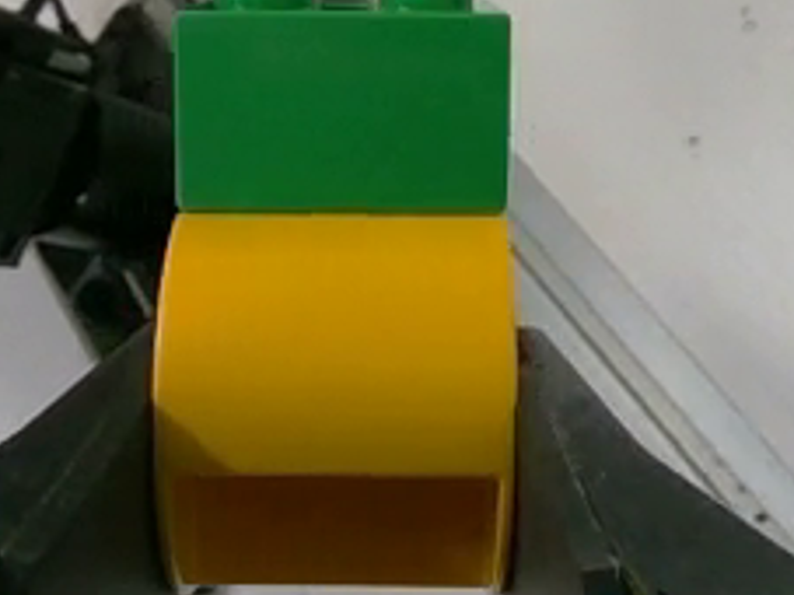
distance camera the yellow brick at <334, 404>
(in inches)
5in
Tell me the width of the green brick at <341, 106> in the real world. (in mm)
20mm
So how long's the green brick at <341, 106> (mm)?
32mm
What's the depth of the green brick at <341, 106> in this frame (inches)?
5in
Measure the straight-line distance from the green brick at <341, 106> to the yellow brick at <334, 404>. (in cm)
3cm
